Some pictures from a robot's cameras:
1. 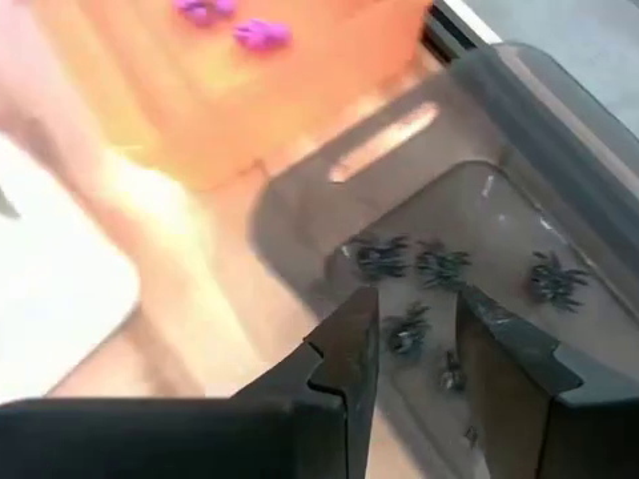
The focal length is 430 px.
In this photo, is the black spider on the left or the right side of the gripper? right
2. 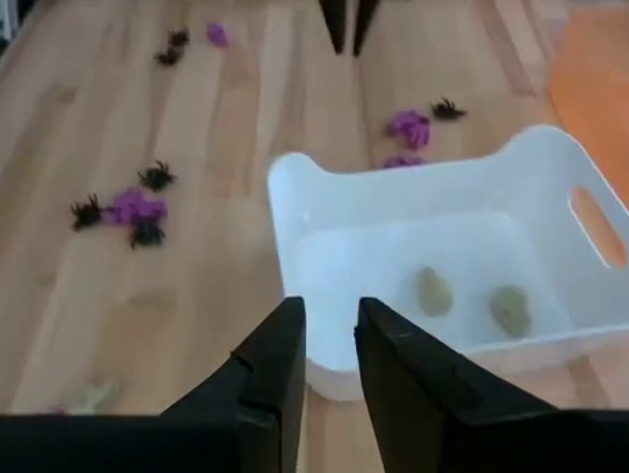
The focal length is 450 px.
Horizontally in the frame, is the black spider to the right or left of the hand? left
